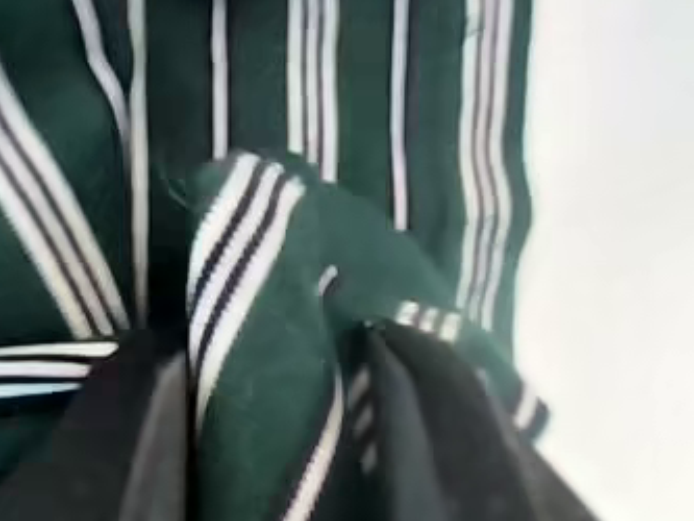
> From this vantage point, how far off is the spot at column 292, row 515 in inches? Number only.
3.1
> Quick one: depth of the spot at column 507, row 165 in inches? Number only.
5.7
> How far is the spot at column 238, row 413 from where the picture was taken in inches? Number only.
3.2
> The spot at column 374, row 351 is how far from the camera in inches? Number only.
3.4
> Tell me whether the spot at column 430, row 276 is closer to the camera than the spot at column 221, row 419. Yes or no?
No.
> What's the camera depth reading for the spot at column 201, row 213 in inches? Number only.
3.4
